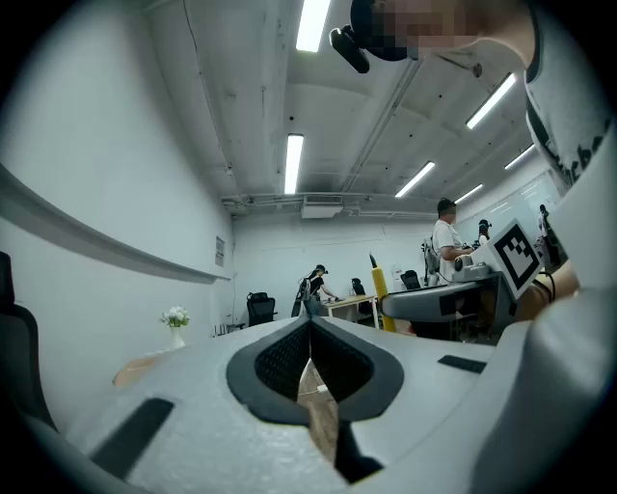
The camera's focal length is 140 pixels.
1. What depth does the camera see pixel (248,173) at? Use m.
2.581m
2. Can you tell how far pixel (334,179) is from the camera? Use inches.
134.4in
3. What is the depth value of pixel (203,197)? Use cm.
202.7cm
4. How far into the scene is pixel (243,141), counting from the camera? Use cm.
191.5cm
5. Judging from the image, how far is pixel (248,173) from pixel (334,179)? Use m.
2.021m
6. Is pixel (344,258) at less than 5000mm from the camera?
yes
